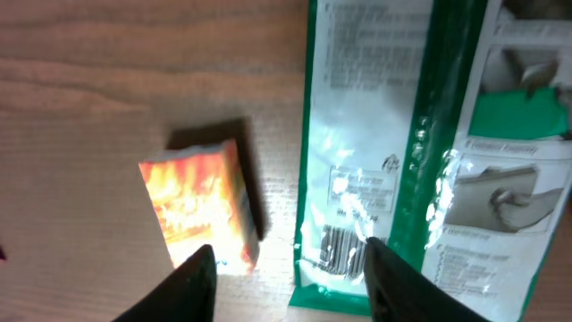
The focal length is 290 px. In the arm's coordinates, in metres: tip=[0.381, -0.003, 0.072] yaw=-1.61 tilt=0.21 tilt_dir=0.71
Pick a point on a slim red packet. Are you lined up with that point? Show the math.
Slim red packet: pixel (193, 179)
Going straight down, the gripper lands at: (302, 186)
Error right in the picture ≈ -0.055 m
Error up in the picture ≈ 0.009 m
Picture right, in the arm's axes = (cos(yaw), sin(yaw)) = (cos(-1.61), sin(-1.61)) = (-0.039, -0.999)
Picture up, in the arm's axes = (-sin(yaw), cos(yaw)) = (0.999, -0.039)
Move = error right · picture right + error up · picture up = -0.055 · (-0.039, -0.999) + 0.009 · (0.999, -0.039) = (0.011, 0.055) m
New position = tip + move = (0.381, -0.003) + (0.011, 0.055) = (0.392, 0.052) m
Length of the move = √(0.011² + 0.055²) = 0.056 m
Lined up (within 0.02 m)? 0.056 ≥ 0.02, so no
